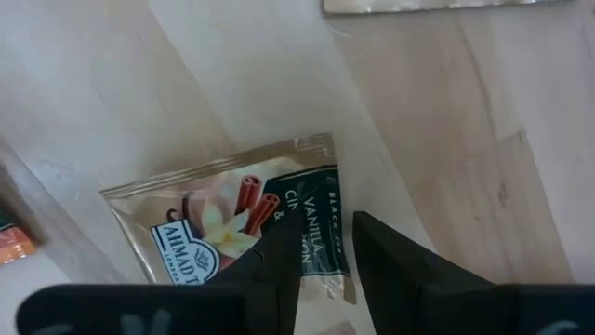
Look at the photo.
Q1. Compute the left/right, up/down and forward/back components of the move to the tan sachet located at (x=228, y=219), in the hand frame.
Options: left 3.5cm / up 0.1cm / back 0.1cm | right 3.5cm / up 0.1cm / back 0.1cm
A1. left 3.5cm / up 0.1cm / back 0.1cm

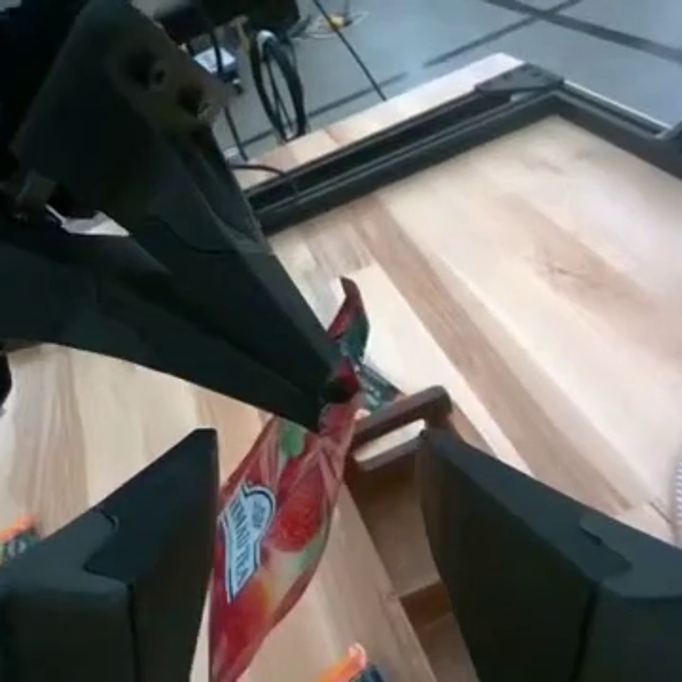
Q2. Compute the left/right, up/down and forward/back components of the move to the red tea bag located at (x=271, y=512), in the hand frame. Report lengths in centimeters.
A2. left 0.8cm / down 2.0cm / forward 0.9cm

